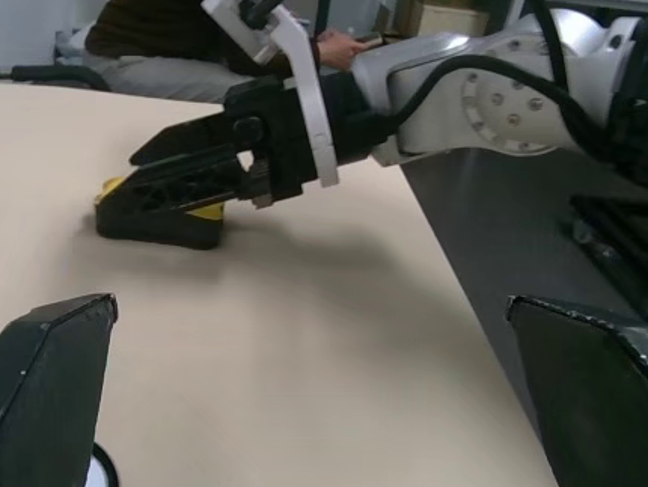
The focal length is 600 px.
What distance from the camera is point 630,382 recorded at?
0.07m

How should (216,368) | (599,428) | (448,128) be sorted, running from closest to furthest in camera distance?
(599,428), (216,368), (448,128)

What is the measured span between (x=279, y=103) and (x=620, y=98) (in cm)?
15.4

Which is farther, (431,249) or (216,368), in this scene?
(431,249)

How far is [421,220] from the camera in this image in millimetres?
370

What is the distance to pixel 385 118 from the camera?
1.024ft

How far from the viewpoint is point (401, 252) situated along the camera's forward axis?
1.096 ft

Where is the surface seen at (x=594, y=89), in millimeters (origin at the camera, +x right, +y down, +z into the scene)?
(122, -70, 283)

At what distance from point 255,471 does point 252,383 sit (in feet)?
0.14

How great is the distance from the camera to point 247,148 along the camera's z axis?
0.30 m

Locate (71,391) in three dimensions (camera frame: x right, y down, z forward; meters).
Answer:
(-0.034, 0.020, 0.077)

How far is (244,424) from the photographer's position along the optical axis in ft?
0.71

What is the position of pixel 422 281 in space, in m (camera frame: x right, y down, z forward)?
(0.050, 0.020, 0.315)

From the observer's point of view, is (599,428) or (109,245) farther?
(109,245)

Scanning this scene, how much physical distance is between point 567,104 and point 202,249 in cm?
18.9

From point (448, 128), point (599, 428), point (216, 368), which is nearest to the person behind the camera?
point (599, 428)

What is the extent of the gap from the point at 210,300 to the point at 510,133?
172mm

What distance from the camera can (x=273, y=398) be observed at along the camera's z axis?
9.07 inches

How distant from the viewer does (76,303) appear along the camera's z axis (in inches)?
3.52

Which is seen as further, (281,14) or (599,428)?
(281,14)

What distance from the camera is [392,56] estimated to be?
1.047 ft

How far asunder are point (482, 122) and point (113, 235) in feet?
0.66

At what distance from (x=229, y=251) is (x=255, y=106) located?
0.247 ft
